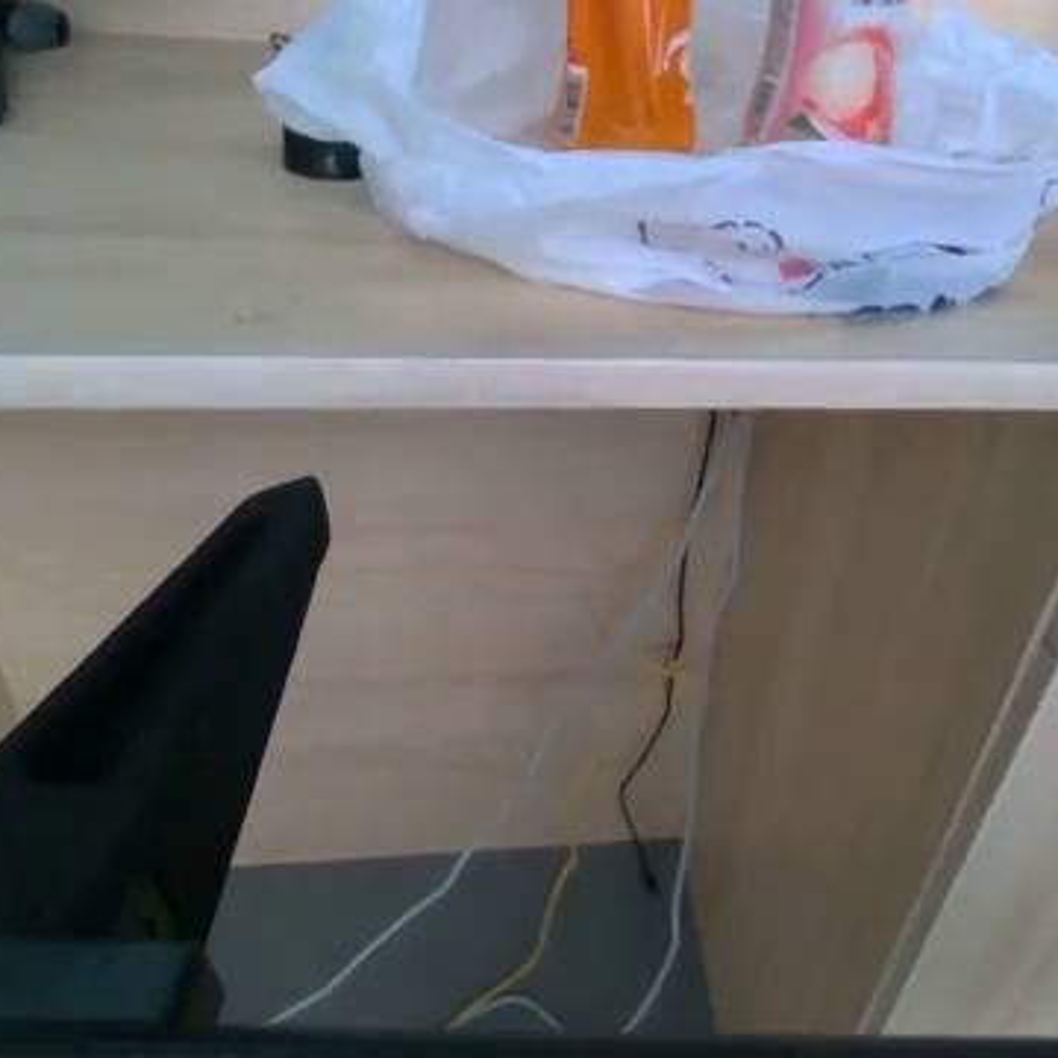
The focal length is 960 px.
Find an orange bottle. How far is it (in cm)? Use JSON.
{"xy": [627, 107], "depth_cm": 42.5}
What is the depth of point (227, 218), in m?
0.40
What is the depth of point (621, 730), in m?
1.11
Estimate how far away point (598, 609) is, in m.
1.00
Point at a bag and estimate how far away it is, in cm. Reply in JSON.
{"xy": [824, 224], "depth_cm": 34.1}
